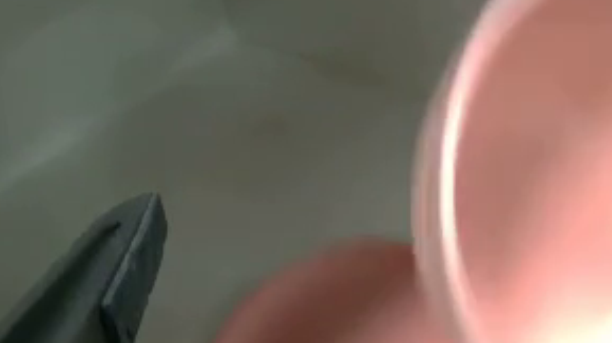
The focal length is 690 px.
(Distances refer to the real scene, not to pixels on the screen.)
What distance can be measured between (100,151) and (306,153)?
0.696 feet

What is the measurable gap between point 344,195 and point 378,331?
0.164 meters

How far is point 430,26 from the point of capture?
1.836 feet

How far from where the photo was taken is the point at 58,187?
671 millimetres

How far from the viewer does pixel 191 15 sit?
0.767 metres

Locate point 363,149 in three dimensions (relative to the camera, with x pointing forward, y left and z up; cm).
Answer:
(60.3, -5.1, 1.8)

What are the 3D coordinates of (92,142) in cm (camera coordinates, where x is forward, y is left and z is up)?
(70.9, 20.5, 2.5)

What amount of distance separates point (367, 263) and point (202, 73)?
1.277ft

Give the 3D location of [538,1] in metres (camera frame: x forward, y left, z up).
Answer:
(0.200, -0.067, 0.049)

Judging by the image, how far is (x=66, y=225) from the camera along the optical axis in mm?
620

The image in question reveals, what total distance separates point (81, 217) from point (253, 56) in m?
0.267

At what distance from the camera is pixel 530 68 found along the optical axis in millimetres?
223

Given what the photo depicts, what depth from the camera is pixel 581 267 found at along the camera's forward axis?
0.239 m

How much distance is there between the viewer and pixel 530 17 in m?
0.205

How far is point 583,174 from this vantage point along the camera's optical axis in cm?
24.1

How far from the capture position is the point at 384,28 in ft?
1.984

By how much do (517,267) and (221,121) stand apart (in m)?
0.499

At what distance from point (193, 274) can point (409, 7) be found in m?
0.269
